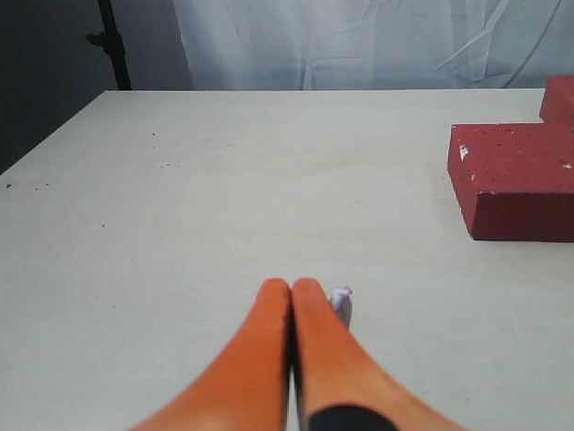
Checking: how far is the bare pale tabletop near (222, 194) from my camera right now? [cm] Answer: From the viewpoint of this photo, the bare pale tabletop near (222, 194) is 47.0 cm away.
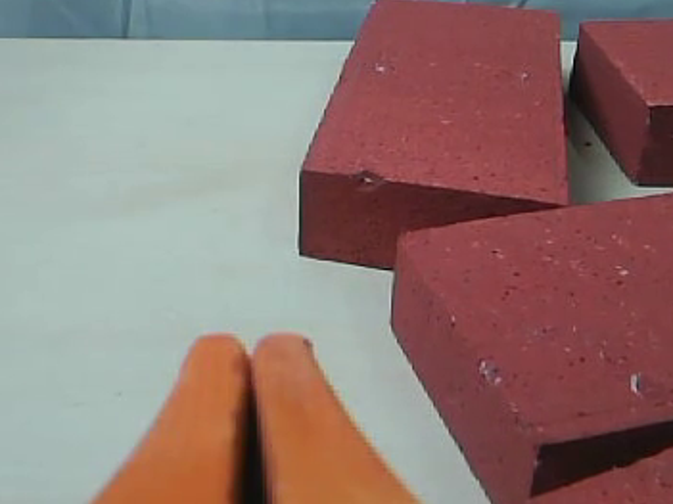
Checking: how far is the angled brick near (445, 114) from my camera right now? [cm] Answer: From the viewpoint of this photo, the angled brick near (445, 114) is 48.9 cm away.
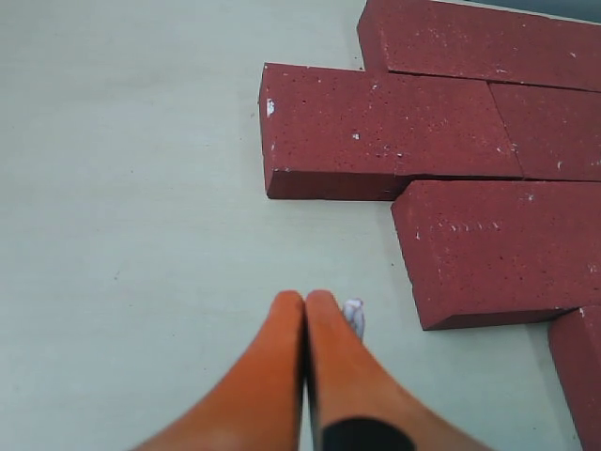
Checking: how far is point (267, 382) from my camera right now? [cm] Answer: From the viewpoint of this photo, point (267, 382) is 7.6 cm away.
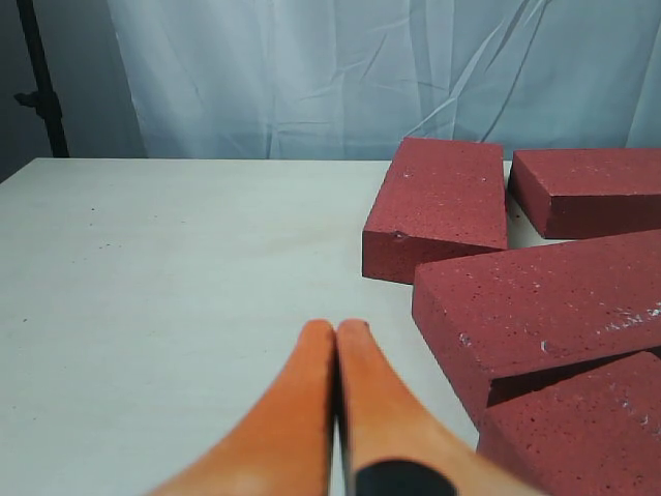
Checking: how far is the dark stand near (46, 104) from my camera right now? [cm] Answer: From the viewpoint of this photo, the dark stand near (46, 104) is 71.0 cm away.
